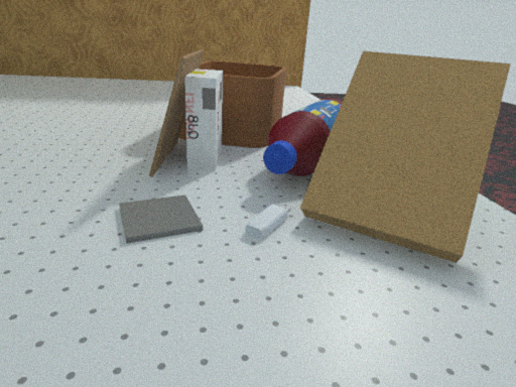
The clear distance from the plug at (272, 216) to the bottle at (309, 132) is 0.038 m.
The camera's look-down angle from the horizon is 25°.
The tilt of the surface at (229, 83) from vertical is 0°.
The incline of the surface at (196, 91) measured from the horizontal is 90°.
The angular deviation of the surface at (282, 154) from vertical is 1°.
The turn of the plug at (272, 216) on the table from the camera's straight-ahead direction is 30°.
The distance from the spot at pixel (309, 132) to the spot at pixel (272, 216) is 0.112 m.
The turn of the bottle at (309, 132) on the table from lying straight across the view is 63°.
